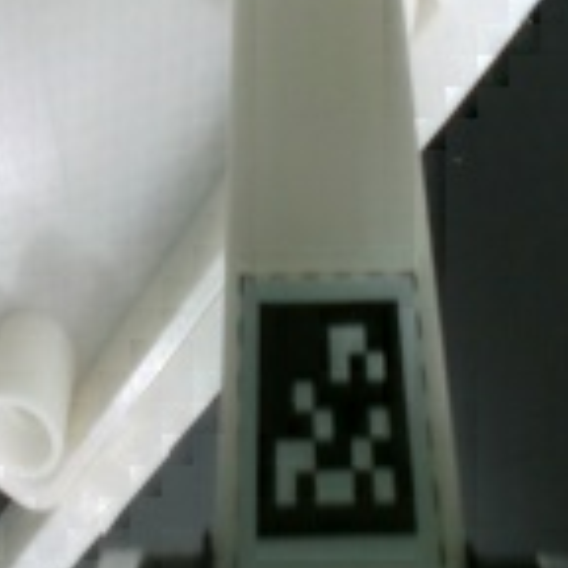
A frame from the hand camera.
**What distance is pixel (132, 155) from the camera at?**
About 227 millimeters.

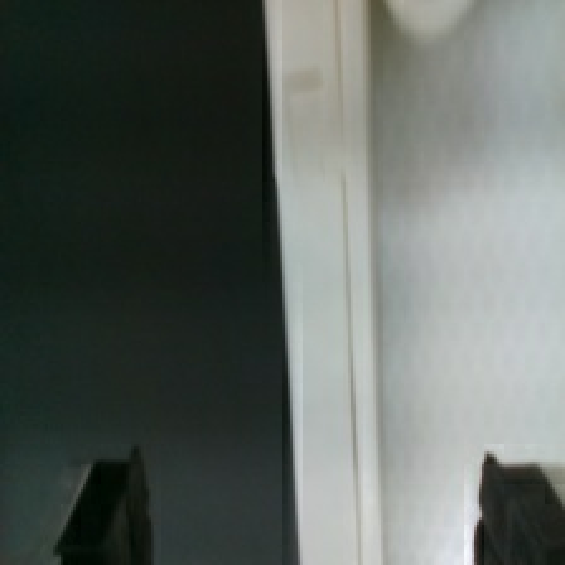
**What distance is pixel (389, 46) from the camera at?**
About 124 millimeters.

